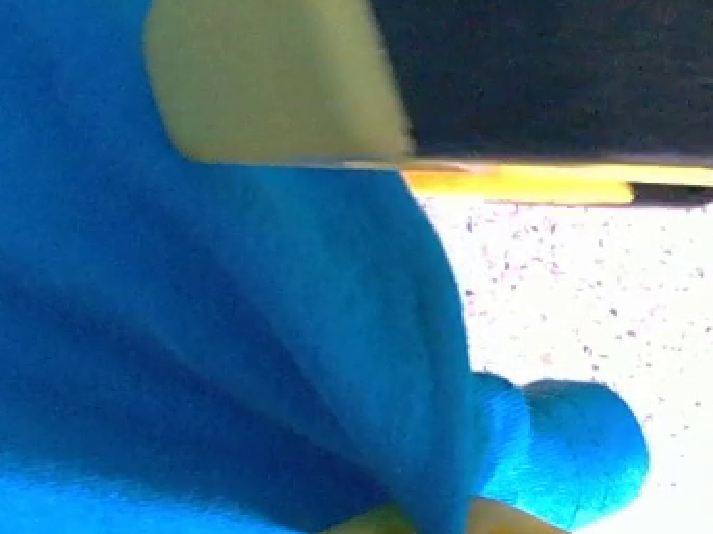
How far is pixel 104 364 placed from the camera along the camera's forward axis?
0.131m

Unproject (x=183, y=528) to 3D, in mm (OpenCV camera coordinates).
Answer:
(-27, 41, 129)

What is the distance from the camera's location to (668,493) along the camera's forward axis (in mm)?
262

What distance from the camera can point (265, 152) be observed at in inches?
2.91

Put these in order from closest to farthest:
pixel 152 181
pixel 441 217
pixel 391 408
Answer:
pixel 391 408, pixel 152 181, pixel 441 217

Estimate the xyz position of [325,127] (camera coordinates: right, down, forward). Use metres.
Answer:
(-0.002, -0.011, 0.065)

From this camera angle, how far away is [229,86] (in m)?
0.076

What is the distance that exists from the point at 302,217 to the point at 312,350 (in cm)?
1.7

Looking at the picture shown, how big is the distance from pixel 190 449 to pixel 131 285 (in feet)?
0.088

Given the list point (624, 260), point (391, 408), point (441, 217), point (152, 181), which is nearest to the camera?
point (391, 408)

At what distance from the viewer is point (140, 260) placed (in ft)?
0.414

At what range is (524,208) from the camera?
0.255 m

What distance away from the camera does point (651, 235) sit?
0.913 feet

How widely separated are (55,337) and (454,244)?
136 mm

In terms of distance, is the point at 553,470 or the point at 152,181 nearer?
the point at 553,470

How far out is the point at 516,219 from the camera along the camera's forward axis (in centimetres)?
25.4

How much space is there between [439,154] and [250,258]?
5.0 cm

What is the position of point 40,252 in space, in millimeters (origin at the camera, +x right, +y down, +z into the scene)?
(-49, -2, 130)

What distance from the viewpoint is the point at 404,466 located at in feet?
0.287

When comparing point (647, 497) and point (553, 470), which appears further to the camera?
point (647, 497)

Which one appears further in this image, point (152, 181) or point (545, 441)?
point (152, 181)

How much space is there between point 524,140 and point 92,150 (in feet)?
0.291

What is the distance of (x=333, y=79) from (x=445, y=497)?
4.5cm
